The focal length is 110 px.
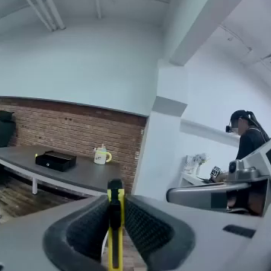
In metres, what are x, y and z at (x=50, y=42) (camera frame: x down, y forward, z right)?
(-1.561, 1.265, -1.301)

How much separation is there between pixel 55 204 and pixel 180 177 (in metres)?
1.818

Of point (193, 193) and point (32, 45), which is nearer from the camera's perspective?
point (193, 193)

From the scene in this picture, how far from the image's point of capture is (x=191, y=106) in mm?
1569

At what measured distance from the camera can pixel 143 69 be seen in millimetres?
1494

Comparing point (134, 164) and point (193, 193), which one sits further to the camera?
point (134, 164)

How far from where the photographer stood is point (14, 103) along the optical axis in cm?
126.7

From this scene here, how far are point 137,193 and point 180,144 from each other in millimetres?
899

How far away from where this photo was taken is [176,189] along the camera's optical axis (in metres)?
0.149

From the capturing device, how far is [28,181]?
1.264 m

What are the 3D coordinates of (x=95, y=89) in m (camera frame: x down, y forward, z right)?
(-0.611, 1.383, -0.505)

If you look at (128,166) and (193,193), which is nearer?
(193,193)

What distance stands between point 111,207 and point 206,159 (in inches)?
70.90

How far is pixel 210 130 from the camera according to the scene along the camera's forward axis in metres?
1.706

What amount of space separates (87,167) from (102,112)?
2.775 ft

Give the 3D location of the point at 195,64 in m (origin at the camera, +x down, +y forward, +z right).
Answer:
(-1.121, 1.627, 0.982)

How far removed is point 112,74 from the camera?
4.668 ft

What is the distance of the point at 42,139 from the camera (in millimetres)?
1354

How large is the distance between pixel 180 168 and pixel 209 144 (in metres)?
0.616

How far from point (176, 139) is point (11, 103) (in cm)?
269.7

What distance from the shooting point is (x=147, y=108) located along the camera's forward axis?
148.4 centimetres
